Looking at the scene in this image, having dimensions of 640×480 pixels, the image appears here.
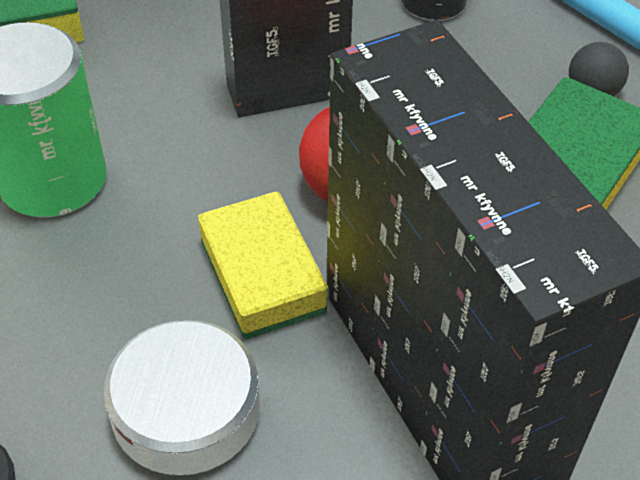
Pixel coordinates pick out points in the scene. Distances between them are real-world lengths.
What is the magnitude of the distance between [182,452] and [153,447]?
0.02m

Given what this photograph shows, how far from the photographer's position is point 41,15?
766 mm

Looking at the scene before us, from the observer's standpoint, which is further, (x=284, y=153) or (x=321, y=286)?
(x=284, y=153)

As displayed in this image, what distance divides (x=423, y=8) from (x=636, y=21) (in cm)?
16.3

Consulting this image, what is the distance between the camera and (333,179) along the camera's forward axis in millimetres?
552

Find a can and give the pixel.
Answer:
(46, 123)

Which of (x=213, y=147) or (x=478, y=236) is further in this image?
(x=213, y=147)

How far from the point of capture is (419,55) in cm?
48.9

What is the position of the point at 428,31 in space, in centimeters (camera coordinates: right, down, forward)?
(5.3, -10.2, 50.1)

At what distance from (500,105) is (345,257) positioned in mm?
150

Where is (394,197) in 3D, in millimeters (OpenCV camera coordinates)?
(35, -20, 479)

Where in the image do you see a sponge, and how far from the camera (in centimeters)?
(262, 265), 62.2 centimeters

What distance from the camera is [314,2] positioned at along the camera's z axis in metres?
0.68

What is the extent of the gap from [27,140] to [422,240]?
0.28m

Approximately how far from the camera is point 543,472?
522 mm

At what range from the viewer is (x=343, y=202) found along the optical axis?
55.0 centimetres

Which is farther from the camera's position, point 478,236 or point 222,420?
point 222,420

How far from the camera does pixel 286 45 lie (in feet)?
2.31

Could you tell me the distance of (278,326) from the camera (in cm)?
62.3
